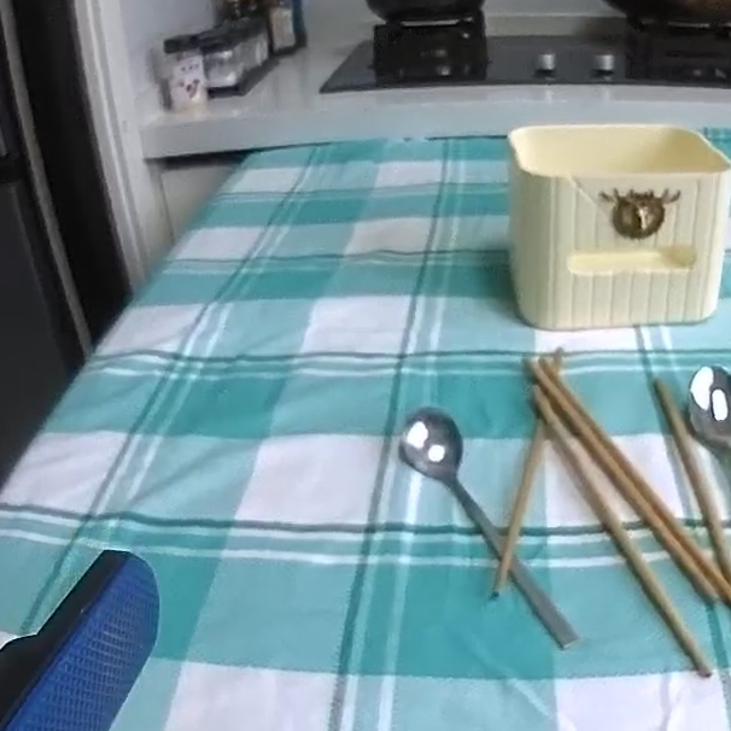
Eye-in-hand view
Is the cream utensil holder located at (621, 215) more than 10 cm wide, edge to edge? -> Yes
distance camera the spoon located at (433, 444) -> 44.1 cm
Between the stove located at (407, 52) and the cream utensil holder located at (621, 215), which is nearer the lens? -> The cream utensil holder
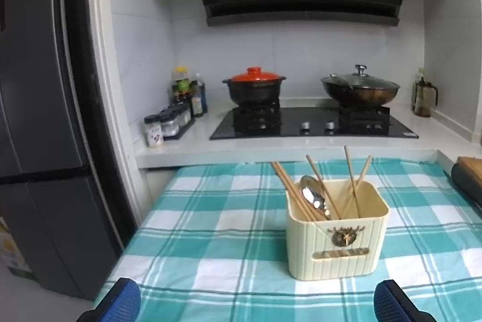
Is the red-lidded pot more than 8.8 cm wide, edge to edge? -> Yes
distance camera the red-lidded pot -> 99.0 cm
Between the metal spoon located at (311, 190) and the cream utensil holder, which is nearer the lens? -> The cream utensil holder
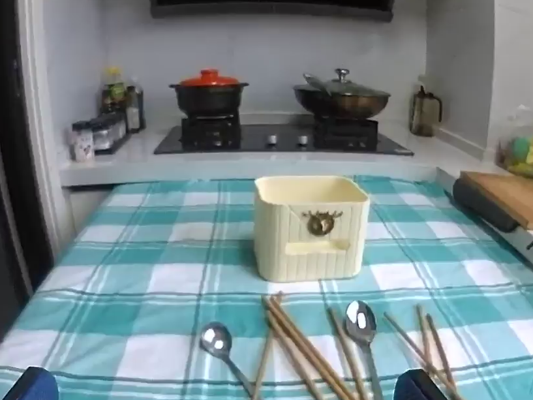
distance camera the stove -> 122.0 cm
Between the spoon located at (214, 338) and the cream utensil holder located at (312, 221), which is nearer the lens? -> The spoon
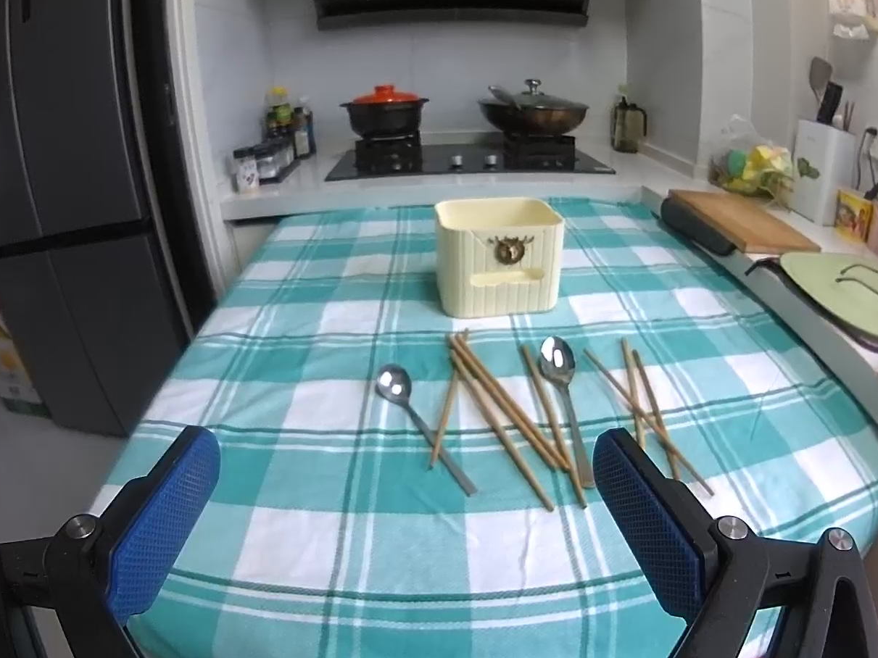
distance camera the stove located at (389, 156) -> 120.5 cm
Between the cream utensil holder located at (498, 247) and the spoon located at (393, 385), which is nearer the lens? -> The spoon
